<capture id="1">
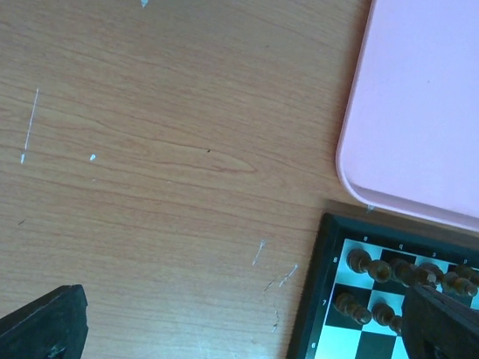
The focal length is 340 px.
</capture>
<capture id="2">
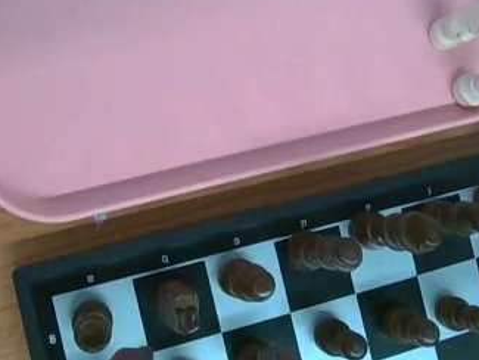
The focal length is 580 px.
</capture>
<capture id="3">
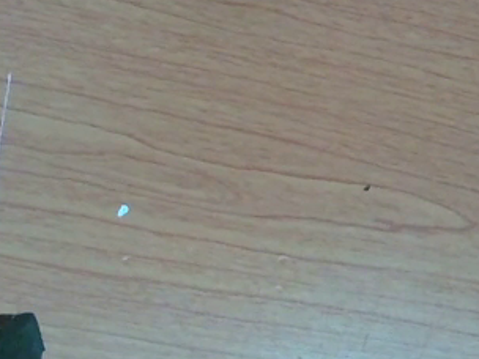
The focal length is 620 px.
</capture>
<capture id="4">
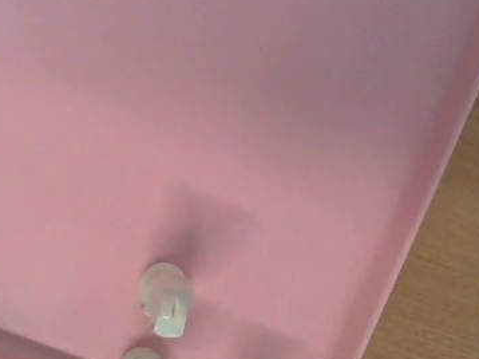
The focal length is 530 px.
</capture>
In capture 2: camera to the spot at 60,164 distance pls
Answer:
24.6 cm
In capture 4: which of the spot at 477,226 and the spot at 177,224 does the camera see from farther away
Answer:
the spot at 477,226
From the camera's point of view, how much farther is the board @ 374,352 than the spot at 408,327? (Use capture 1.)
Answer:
16.2 cm
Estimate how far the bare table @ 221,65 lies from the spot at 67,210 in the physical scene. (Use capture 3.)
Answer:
6.3 cm
